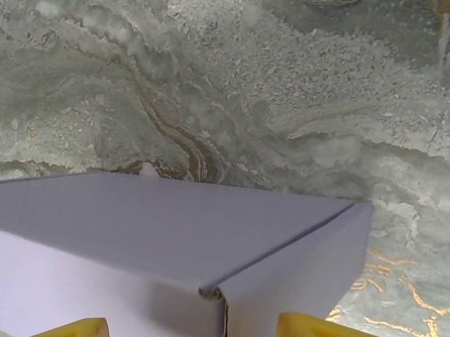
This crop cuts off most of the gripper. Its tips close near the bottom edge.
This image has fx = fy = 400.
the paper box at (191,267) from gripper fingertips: 0.02 m
